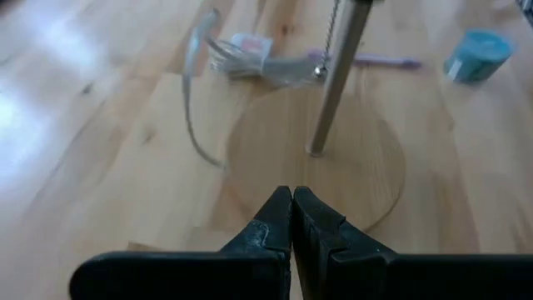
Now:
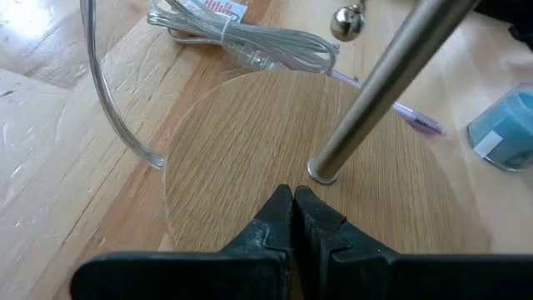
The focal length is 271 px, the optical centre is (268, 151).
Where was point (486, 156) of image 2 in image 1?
[455, 77]
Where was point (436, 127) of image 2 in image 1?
[418, 62]
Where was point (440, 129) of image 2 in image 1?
[421, 63]
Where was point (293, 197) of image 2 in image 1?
on the gripper
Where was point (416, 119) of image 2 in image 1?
[404, 62]
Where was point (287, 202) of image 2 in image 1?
on the gripper
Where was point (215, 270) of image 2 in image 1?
on the gripper
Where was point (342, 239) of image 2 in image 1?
on the gripper
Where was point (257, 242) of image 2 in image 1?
on the gripper
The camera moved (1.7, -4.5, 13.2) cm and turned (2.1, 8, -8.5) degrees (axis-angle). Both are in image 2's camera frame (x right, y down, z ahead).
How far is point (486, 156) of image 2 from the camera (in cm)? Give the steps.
Same point in image 1: (455, 77)
Lens distortion: small
With the camera's turn undone = (455, 77) rotated by (-2.1, -8, 8.5) degrees = (410, 116)
Parallax in x = 410 - 486 = -76 px
Pixels from centre = 410 - 268 = 142 px
Depth = (focal length * move right - pixels from centre * move ahead) / parallax = (271 * 1.7 - 142 * 13.2) / (-76) = (460.7 - 1874.4) / (-76) = -1413.7 / (-76) = 18.6 cm
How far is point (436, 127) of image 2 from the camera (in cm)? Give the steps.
Same point in image 1: (418, 62)
Lens distortion: small
With the camera's turn undone = (418, 62) rotated by (-2.1, -8, 8.5) degrees = (380, 97)
Parallax in x = 380 - 436 = -56 px
Pixels from centre = 380 - 268 = 112 px
Depth = (focal length * move right - pixels from centre * move ahead) / parallax = (271 * 1.7 - 112 * 13.2) / (-56) = (460.7 - 1478.4) / (-56) = -1017.7 / (-56) = 18.2 cm
